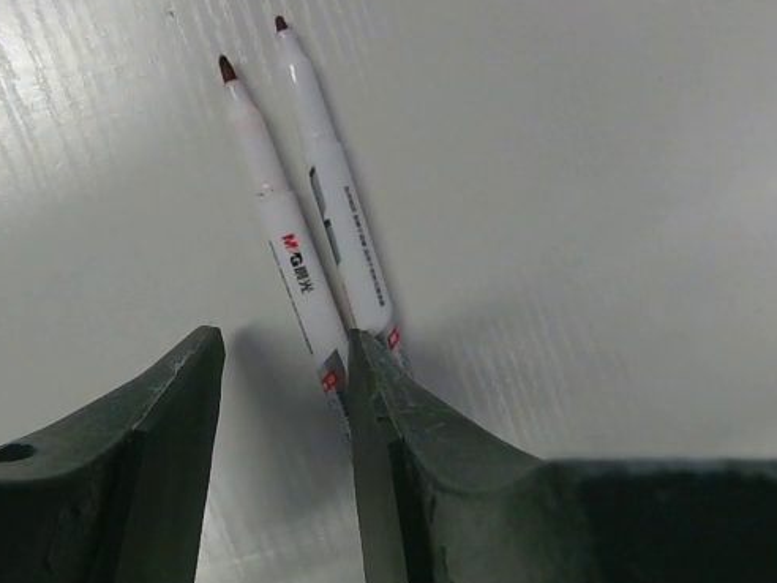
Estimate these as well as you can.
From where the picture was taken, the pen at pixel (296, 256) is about 152 millimetres away.
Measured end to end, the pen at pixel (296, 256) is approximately 88 millimetres.
